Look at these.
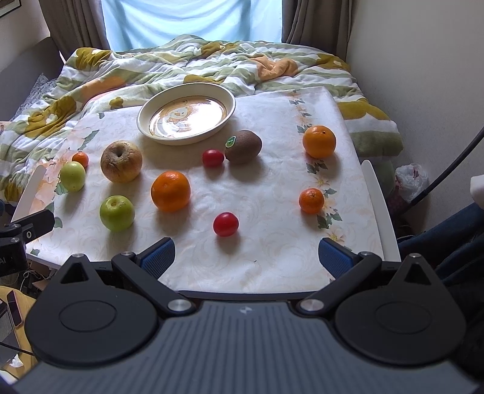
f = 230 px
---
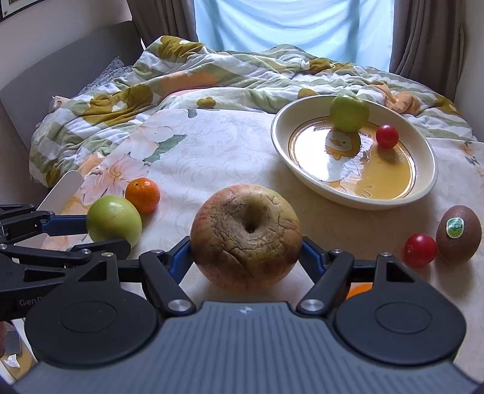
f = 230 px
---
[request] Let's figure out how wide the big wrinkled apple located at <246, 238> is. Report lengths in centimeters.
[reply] 5.8 centimeters
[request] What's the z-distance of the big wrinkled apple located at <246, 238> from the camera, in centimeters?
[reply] 10.6 centimeters
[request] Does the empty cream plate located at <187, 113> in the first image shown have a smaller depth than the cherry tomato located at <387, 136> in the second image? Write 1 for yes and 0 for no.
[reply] 0
